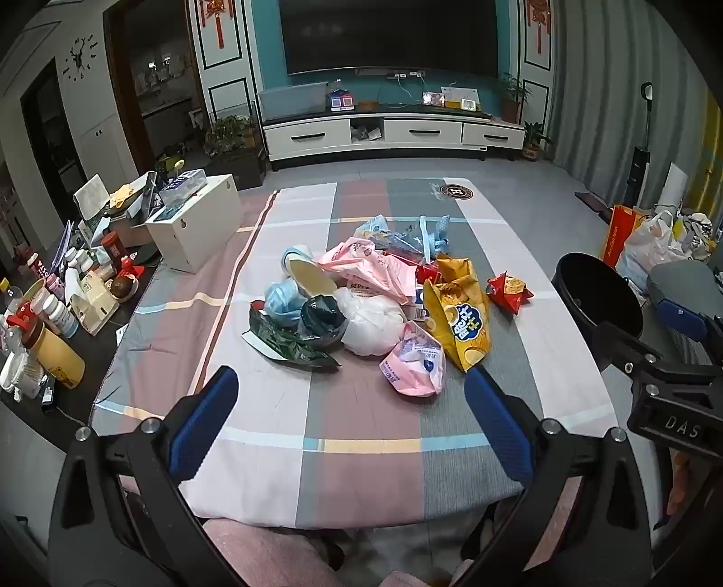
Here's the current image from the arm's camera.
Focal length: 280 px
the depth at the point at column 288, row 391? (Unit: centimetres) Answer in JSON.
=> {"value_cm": 30.5}
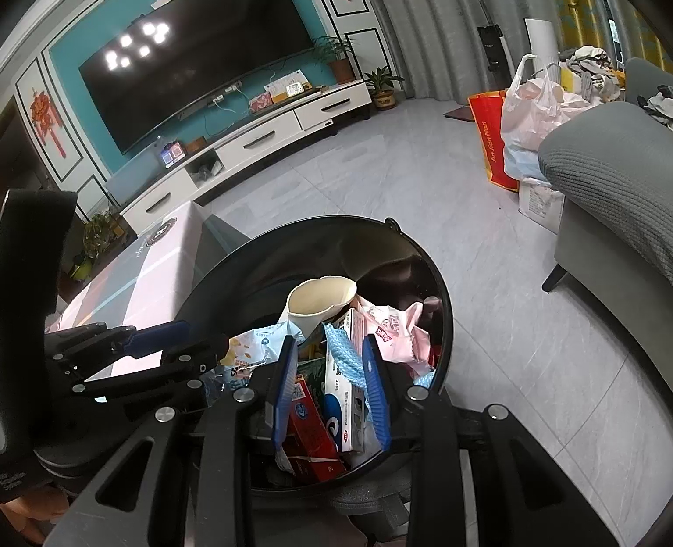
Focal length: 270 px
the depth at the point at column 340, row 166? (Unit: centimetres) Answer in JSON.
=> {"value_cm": 139.1}
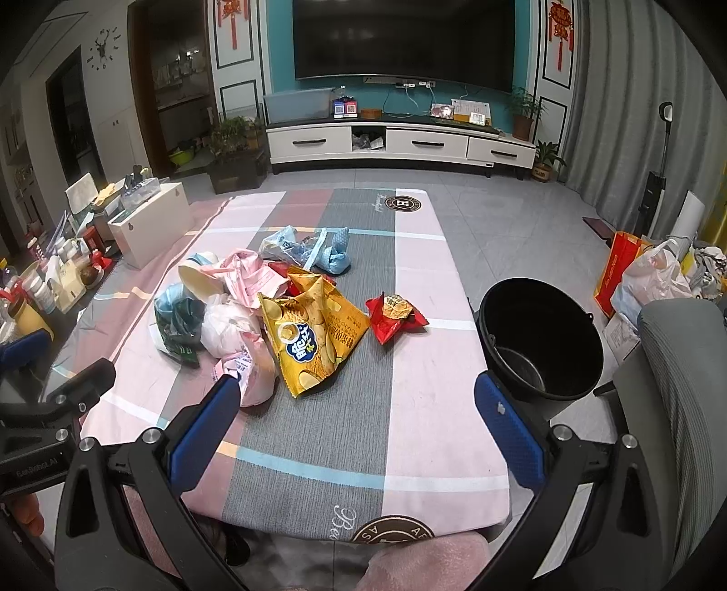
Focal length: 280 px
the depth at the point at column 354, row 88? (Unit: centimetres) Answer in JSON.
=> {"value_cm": 169.4}
